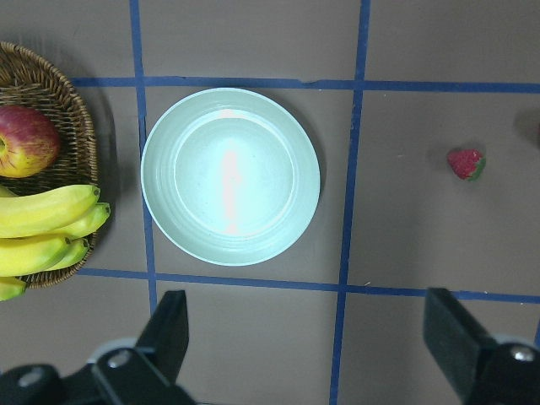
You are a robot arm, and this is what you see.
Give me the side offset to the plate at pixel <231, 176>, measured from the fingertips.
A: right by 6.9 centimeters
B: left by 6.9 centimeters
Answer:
B
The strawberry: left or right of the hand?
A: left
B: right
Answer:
B
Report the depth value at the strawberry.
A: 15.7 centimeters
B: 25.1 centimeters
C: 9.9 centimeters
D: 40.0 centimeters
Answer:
D
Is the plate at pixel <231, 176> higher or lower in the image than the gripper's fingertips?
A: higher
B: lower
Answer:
A
